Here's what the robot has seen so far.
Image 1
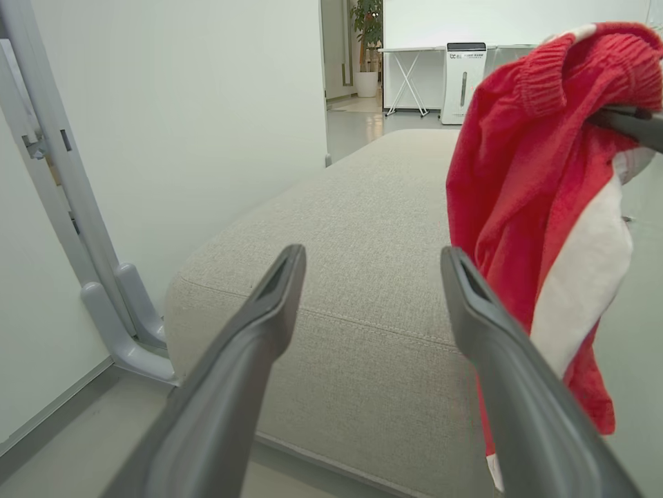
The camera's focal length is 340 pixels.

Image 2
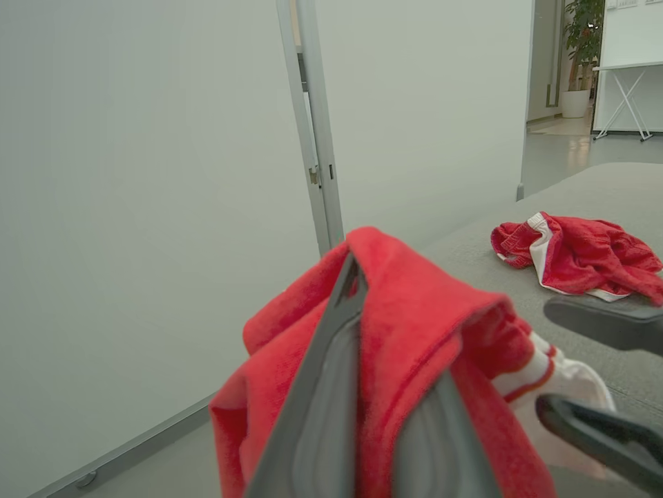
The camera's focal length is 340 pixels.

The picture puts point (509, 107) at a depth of 113.4 centimeters.
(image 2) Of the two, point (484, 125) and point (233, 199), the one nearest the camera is point (233, 199).
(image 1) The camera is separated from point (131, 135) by 64.6 centimeters.
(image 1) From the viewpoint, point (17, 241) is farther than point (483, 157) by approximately 34.1 centimeters.
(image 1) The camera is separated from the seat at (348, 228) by 47.5 centimeters.
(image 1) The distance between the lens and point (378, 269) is 39.7 centimeters.
